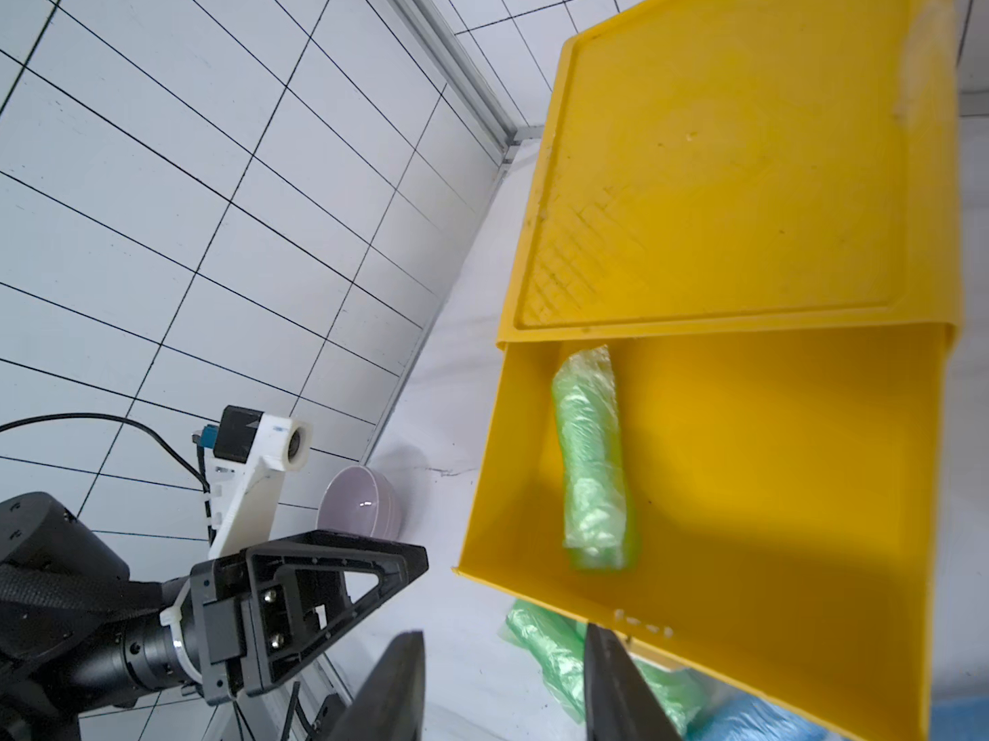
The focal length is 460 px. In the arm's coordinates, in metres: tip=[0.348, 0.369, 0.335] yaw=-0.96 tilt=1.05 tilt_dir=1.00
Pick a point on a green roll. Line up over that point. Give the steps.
Green roll: at (597, 530)
Where the gripper would land: (667, 651)
Gap right in the image: about -0.029 m
Gap up in the image: about 0.049 m
Image right, in the arm's axes = (cos(yaw), sin(yaw)) = (cos(-0.96), sin(-0.96)) = (0.574, -0.819)
Image up, in the arm's axes = (-sin(yaw), cos(yaw)) = (0.819, 0.574)
Move = gap right * image right + gap up * image up = -0.029 * (0.574, -0.819) + 0.049 * (0.819, 0.574) = (0.023, 0.052) m
New position = tip + move = (0.348, 0.369) + (0.023, 0.052) = (0.371, 0.421) m
Distance to move = sqrt(0.023^2 + 0.052^2) = 0.057 m
Lined up before the move (within 0.02 m)? 0.057 >= 0.02, so no
